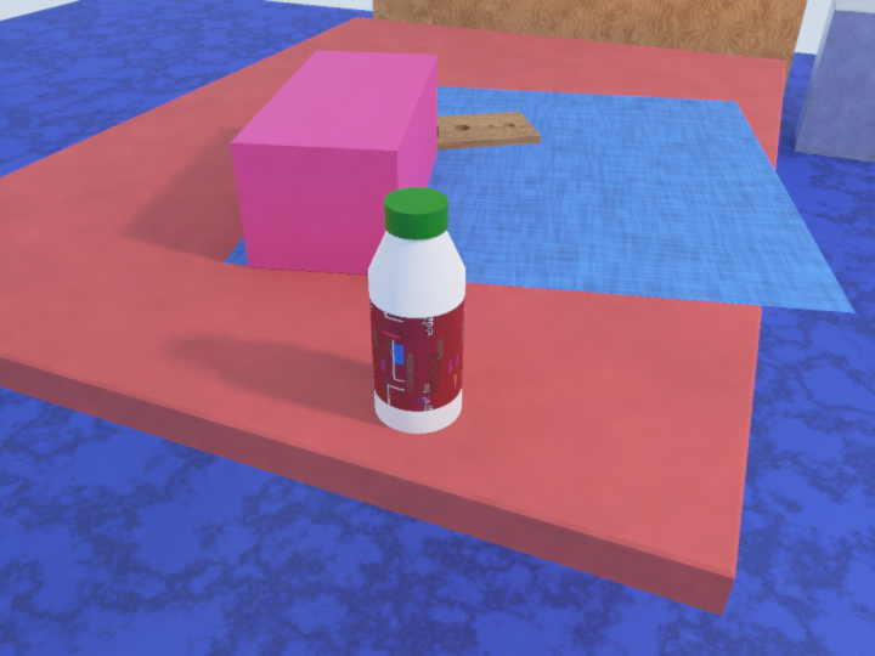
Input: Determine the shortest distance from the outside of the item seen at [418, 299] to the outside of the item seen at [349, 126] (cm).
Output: About 11.5cm
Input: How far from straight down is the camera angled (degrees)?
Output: About 56°
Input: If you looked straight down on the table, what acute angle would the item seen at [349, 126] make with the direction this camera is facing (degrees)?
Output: About 6°
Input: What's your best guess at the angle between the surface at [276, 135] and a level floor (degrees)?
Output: About 0°
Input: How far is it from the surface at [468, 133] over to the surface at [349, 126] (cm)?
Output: About 25.9cm
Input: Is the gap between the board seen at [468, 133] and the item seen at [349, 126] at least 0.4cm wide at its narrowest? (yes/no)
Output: Yes
